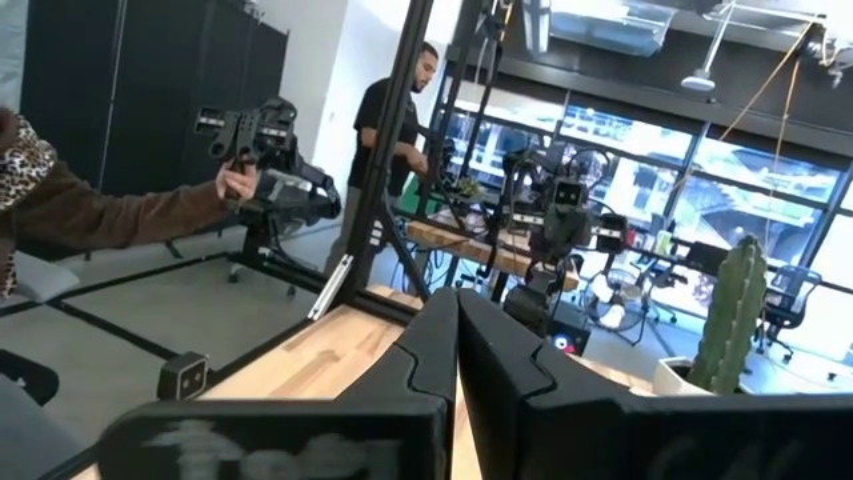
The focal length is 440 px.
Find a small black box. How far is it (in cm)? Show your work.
Location: (181, 384)
Endpoints: (160, 376), (207, 376)
Apparent span = 207 - 160 = 47 px
True span ≈ 5.2 cm
Distance from the camera = focal length × true span / apparent span = 440 × 5.2 / 47 = 48.7 cm
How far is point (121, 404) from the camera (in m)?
1.681
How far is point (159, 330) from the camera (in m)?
2.200
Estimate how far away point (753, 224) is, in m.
4.189
